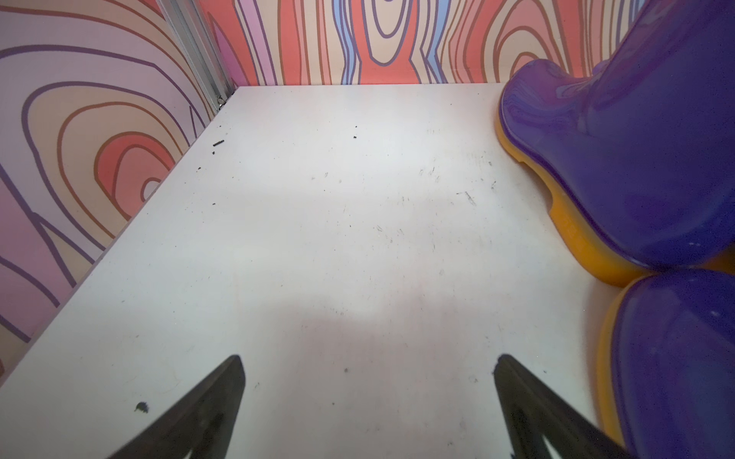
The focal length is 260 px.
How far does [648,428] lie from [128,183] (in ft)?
1.506

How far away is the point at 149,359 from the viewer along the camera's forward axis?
0.533ft

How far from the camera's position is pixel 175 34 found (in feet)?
1.133

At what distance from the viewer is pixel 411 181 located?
0.247 metres

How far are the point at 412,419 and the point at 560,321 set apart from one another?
10.9 cm

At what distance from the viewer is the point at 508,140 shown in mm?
254

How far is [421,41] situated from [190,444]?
0.433 m

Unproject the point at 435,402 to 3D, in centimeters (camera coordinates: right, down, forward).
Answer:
(3.7, 9.1, 14.1)

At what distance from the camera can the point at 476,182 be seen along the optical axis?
0.242m

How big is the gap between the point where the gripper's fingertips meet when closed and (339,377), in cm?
6.7

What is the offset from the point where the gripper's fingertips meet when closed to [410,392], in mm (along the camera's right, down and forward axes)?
(23, 37, 49)

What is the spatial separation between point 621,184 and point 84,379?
1.136 feet

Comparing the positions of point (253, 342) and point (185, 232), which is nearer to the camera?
point (253, 342)

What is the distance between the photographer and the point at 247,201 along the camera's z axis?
243 millimetres

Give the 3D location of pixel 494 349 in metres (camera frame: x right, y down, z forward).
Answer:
(0.076, 0.070, 0.155)

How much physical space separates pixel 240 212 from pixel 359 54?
0.935 ft

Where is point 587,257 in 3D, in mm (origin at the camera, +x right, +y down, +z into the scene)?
(153, 21, 180)

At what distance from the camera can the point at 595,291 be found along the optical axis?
174 mm

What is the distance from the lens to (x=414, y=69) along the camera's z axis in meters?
0.384

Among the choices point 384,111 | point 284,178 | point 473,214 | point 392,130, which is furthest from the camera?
point 384,111

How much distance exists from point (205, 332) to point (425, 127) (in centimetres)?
27.7

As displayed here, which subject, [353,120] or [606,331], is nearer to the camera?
[606,331]

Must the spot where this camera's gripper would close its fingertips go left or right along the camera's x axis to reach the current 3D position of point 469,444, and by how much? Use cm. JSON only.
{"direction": "right", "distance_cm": 5.0}

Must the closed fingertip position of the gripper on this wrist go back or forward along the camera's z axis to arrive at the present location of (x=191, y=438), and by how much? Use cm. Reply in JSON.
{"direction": "back", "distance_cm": 2.6}

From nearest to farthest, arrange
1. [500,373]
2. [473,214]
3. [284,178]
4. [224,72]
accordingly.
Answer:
[500,373] < [473,214] < [284,178] < [224,72]

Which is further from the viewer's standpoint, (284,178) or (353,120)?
(353,120)

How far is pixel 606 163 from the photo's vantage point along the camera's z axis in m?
0.163
